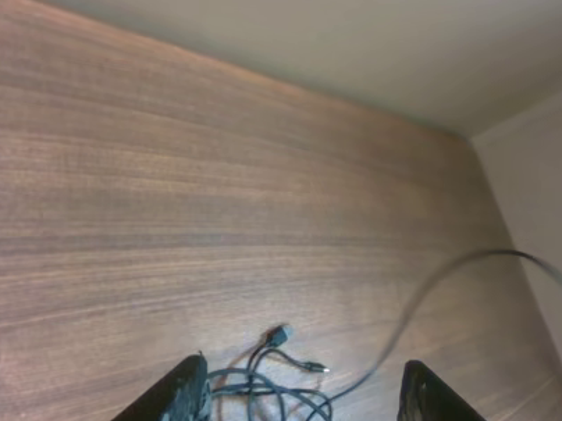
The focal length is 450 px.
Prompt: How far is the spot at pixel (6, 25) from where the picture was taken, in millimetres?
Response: about 378mm

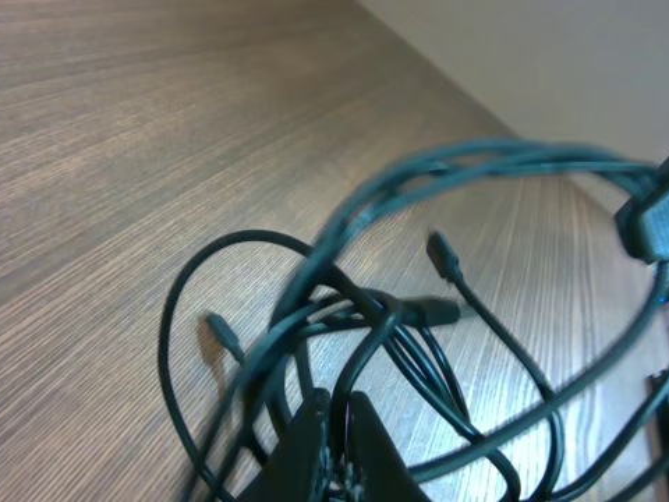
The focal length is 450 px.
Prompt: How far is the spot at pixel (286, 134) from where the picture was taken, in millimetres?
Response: about 447mm

